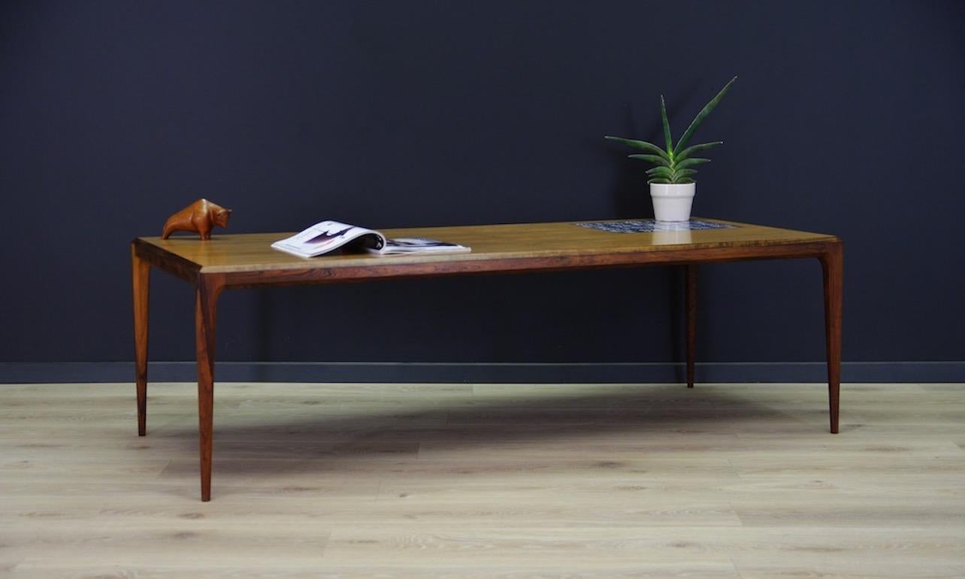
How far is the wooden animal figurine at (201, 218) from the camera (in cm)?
309.4
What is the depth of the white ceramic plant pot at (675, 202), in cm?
354.5
